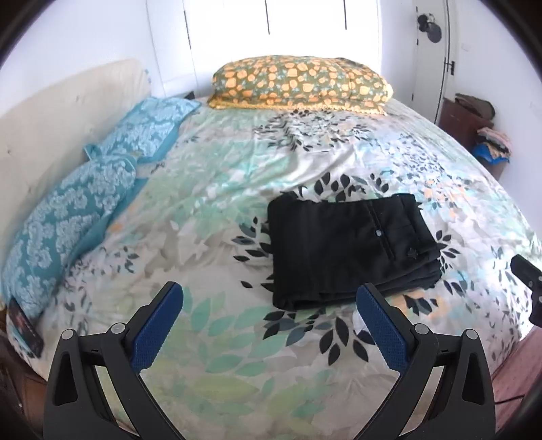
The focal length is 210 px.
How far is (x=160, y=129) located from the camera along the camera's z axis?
797mm

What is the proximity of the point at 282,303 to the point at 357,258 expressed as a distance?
14.3 centimetres

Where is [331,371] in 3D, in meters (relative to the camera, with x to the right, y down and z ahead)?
(0.087, 0.203, 0.223)

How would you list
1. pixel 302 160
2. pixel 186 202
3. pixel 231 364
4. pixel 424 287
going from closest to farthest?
pixel 231 364 → pixel 424 287 → pixel 186 202 → pixel 302 160

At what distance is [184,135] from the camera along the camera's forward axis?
855mm

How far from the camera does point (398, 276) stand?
0.287 meters

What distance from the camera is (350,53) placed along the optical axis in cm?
151.1

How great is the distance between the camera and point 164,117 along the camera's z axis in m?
0.852

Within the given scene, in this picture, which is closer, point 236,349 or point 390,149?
point 236,349

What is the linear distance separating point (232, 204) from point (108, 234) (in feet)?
1.212

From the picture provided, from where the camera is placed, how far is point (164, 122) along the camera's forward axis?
83.3 centimetres

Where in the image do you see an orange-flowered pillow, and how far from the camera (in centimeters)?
[298, 83], 81.8 centimeters

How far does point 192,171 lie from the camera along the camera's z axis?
621mm

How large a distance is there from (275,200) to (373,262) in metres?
0.248

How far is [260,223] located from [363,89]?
880 mm

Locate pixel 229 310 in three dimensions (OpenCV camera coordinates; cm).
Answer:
(-6.2, 14.1, 31.3)

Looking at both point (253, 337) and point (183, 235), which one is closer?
point (253, 337)

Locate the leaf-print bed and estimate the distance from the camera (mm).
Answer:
[237, 176], 573 mm

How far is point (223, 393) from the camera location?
216 mm
